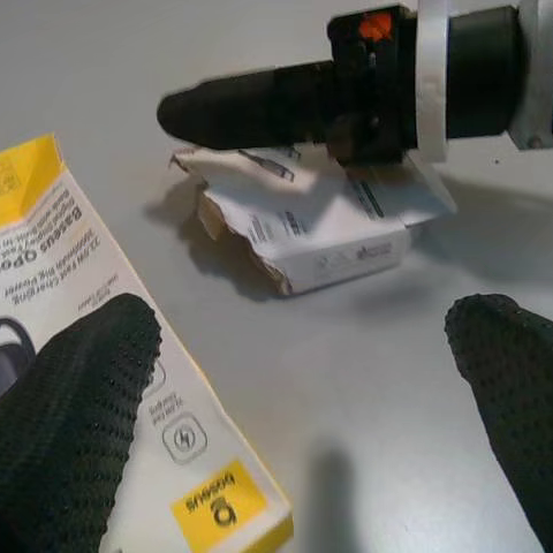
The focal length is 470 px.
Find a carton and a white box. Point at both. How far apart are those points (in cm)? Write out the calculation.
Carton: pixel (4, 243), depth ≈ 18.4 cm
White box: pixel (338, 230), depth ≈ 20.4 cm
Difference in the image plane ≈ 13.5 cm
Depth difference = 20.4 - 18.4 = 2.0 cm
Distance = sqrt(difference in the image plane^2 + depth difference^2) = sqrt(13.5^2 + 2.0^2) = 13.6 cm
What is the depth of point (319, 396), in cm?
17.8
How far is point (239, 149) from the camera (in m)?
0.209
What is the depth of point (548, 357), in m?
0.072
